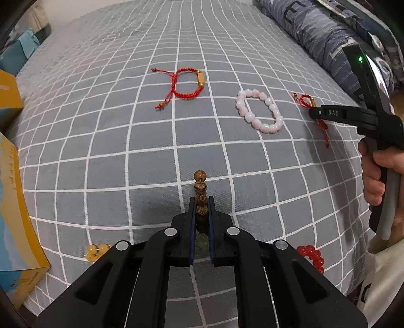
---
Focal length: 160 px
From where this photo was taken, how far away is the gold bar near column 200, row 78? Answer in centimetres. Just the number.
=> 20.1
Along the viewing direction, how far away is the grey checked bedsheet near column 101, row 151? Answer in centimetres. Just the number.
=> 14.4
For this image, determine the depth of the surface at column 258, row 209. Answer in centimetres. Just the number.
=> 14.1
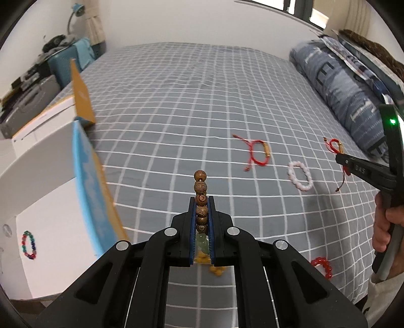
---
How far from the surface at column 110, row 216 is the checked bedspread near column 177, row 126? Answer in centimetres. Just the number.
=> 25.6
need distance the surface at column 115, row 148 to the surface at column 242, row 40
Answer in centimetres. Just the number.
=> 105.2
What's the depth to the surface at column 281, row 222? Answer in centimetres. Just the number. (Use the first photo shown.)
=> 13.8
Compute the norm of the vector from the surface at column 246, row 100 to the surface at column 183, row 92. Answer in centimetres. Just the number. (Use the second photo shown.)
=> 21.8
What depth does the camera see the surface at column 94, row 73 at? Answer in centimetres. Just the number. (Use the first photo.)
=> 21.0
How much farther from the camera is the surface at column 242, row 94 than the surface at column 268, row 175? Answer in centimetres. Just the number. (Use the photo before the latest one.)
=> 3.6
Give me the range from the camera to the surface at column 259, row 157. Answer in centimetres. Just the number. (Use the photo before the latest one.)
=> 16.2
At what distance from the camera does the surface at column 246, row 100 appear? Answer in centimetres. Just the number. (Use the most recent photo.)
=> 48.6
